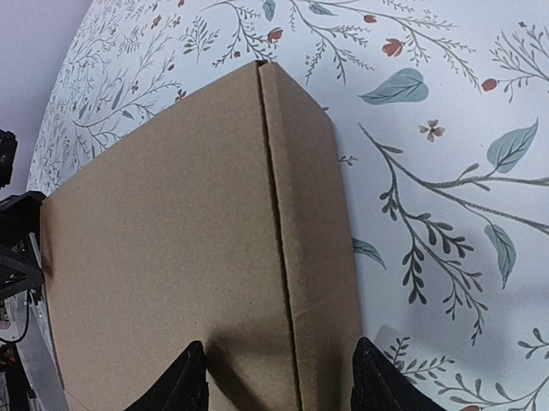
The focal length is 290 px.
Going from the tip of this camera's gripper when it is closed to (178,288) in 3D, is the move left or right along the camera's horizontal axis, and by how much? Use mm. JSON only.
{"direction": "left", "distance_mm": 38}

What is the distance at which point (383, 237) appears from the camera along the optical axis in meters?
0.125

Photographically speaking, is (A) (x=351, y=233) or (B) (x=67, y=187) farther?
(B) (x=67, y=187)

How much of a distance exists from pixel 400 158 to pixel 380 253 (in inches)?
1.73

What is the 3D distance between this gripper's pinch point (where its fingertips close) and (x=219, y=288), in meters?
0.032

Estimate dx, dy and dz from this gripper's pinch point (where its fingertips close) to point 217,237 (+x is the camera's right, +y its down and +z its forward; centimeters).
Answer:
(-2.1, -4.1, 0.3)

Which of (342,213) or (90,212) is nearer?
(342,213)

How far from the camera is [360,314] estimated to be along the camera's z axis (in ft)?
0.415

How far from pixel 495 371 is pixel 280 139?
0.135 meters

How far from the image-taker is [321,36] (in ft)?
0.490

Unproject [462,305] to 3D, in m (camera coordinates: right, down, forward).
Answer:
(0.080, 0.044, 0.103)

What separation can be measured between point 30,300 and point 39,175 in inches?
10.46

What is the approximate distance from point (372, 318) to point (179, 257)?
8.9cm

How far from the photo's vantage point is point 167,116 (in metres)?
0.117

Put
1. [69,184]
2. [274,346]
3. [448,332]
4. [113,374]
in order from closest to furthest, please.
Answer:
1. [274,346]
2. [448,332]
3. [113,374]
4. [69,184]

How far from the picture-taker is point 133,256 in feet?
0.397

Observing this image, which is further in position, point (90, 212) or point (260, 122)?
point (90, 212)

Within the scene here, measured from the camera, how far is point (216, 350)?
0.301 ft

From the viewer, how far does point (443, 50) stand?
0.114 metres

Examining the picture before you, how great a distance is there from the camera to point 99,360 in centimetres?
13.8

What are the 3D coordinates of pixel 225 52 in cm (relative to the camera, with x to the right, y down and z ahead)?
(-3.6, -10.8, 18.8)

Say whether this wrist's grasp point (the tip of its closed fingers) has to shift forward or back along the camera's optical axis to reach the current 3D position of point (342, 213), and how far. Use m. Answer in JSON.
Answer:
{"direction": "forward", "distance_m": 0.030}

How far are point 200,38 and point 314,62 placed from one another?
4.47 inches

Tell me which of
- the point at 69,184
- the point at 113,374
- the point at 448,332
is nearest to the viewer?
the point at 448,332

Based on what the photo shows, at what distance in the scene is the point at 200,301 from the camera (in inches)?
3.84

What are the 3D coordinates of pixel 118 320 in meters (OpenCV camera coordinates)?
(-0.080, 0.059, 0.126)

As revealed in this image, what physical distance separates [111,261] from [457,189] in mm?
168
